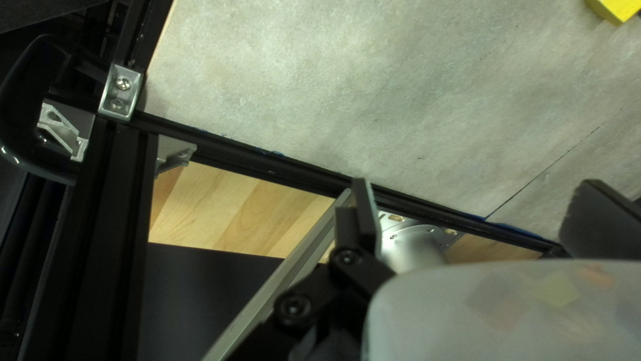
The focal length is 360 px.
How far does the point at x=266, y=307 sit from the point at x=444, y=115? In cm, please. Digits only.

24.8

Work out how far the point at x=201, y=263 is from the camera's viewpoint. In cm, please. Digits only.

46.1

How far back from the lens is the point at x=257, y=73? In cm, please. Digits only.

26.2

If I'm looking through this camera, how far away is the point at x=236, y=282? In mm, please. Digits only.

504

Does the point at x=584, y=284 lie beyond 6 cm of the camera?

yes

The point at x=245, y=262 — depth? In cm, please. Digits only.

47.4

